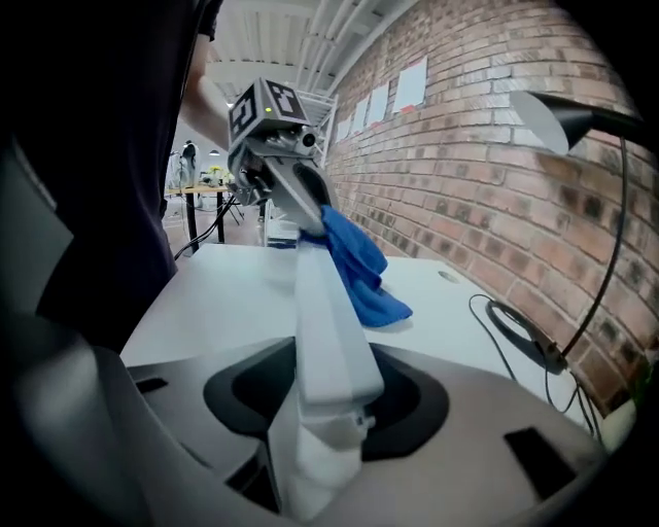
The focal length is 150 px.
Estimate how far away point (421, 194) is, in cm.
49.8
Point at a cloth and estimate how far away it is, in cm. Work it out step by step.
Pixel: (357, 271)
Endpoints: (332, 207), (390, 324)
Apparent size = sqrt((390 - 332)**2 + (324 - 207)**2) = 131 px
Real size ~ 14.0 cm
Distance = focal length * real size / apparent size = 150 * 14.0 / 131 = 16.0 cm
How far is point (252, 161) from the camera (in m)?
0.14
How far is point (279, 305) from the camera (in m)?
0.15
